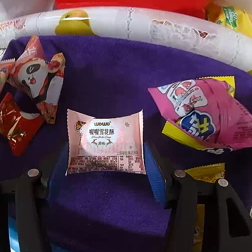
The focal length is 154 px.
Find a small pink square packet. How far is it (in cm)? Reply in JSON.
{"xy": [105, 141], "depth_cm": 11.2}
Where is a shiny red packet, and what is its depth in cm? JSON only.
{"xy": [16, 129], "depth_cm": 14.5}
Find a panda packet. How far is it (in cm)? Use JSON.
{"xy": [34, 78], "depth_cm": 13.6}
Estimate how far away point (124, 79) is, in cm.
17.1
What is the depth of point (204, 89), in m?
0.096
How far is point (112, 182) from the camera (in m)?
0.129
